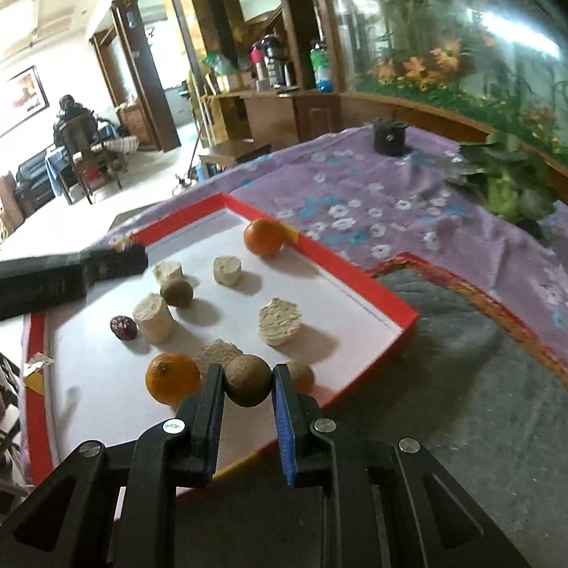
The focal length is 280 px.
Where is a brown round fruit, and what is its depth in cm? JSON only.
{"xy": [248, 380], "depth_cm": 11.2}
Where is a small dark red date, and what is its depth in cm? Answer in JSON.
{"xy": [123, 328], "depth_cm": 20.5}
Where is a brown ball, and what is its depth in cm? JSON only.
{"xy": [176, 294], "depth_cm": 21.3}
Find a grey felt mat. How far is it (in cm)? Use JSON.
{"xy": [465, 415], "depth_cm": 12.4}
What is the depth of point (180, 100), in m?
3.250
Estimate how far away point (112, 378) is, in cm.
19.1
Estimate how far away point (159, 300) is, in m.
0.194
